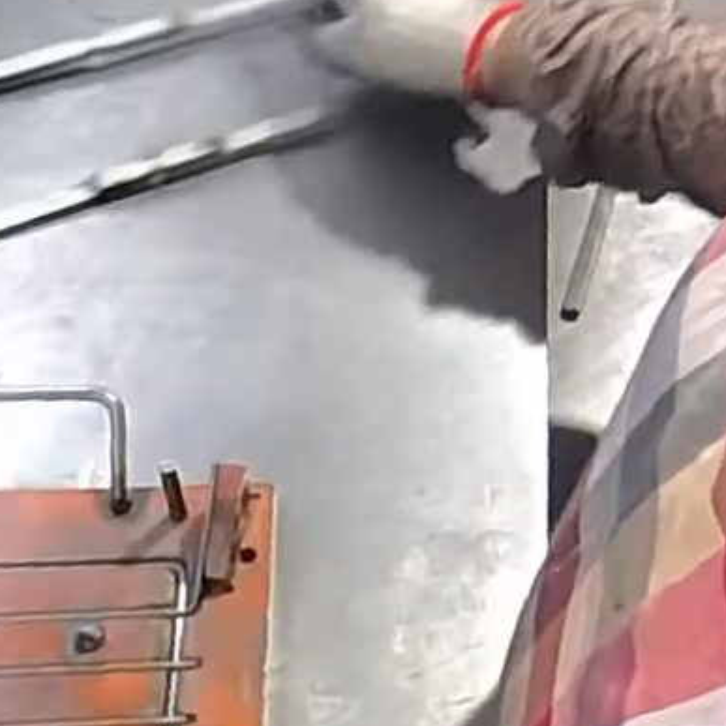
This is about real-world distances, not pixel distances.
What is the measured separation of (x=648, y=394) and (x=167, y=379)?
28.8 cm

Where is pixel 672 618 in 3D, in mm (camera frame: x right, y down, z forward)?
(64, 52, 253)

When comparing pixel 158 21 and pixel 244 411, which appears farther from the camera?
pixel 158 21

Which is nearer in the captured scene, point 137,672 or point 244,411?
point 137,672

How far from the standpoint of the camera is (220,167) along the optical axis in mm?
628

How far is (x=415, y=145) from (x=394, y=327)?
117mm

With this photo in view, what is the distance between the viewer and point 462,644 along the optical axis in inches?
18.99

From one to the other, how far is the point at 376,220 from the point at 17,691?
26.8cm

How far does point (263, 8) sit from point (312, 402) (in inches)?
10.18

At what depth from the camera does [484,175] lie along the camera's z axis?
62.6 cm

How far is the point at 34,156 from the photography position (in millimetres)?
634

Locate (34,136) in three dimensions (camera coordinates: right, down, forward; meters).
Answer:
(-0.165, -0.116, 0.643)

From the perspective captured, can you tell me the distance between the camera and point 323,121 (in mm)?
634

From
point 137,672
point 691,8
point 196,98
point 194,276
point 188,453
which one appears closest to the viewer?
point 137,672

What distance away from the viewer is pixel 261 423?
0.543m

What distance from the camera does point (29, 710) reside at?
46.0 centimetres

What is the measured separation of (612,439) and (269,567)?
7.83 inches

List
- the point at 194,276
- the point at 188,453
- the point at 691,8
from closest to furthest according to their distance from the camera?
the point at 188,453, the point at 194,276, the point at 691,8

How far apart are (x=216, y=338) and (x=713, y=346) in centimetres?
31.8

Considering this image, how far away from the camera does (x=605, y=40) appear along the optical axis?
1.709 ft

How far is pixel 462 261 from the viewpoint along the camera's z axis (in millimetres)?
595

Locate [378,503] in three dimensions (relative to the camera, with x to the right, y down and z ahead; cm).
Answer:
(0.7, 5.7, 51.9)

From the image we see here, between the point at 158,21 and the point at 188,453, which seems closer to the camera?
the point at 188,453
